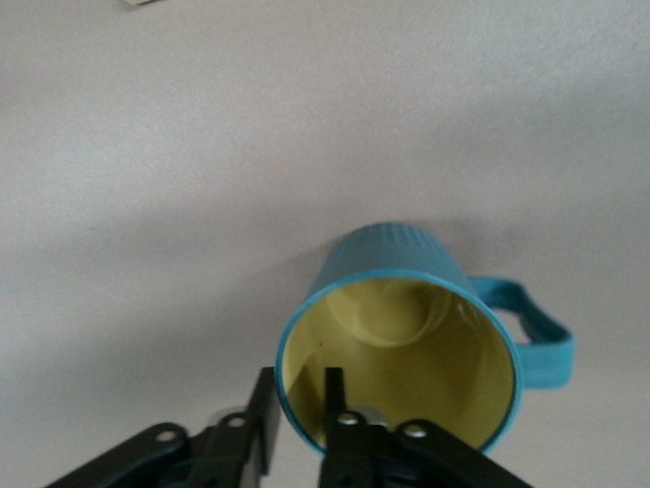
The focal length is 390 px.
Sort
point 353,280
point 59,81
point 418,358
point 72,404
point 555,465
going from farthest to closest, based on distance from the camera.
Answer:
1. point 72,404
2. point 555,465
3. point 59,81
4. point 418,358
5. point 353,280

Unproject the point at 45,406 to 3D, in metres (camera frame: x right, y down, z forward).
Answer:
(-0.209, 0.119, 0.288)

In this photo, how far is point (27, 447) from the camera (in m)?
0.300

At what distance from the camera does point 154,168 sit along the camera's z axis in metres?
0.228

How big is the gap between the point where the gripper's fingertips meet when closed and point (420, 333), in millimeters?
80

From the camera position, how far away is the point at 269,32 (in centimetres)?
19.8

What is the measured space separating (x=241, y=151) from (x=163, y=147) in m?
0.047

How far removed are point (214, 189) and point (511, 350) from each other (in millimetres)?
172

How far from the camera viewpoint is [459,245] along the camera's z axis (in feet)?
0.704

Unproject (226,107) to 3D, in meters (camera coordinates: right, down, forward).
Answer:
(-0.054, -0.075, 0.212)

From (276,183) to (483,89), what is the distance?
0.117 m

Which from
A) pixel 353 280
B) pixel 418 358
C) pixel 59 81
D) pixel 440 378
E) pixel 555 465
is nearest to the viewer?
pixel 353 280

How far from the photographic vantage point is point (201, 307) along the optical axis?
248mm

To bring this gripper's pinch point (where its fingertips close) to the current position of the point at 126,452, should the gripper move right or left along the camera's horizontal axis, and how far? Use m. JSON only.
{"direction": "left", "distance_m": 0.042}

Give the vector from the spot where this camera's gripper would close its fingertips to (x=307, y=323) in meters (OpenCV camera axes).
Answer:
(0.001, -0.024, 0.017)

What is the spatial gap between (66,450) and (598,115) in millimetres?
412

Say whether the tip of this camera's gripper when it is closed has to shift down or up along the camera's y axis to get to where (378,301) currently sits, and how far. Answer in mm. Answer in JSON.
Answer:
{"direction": "up", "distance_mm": 29}

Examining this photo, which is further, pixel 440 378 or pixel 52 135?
pixel 52 135

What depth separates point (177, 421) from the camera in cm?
27.5

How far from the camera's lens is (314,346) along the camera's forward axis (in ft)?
0.599

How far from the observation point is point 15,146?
0.236 m

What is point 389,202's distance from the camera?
0.706 ft

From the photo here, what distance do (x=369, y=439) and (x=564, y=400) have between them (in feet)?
0.597

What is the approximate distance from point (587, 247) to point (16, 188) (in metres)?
0.338

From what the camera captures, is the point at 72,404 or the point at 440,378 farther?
the point at 72,404

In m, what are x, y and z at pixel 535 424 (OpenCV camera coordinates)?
(0.127, 0.109, 0.237)

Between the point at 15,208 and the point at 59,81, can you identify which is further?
the point at 15,208
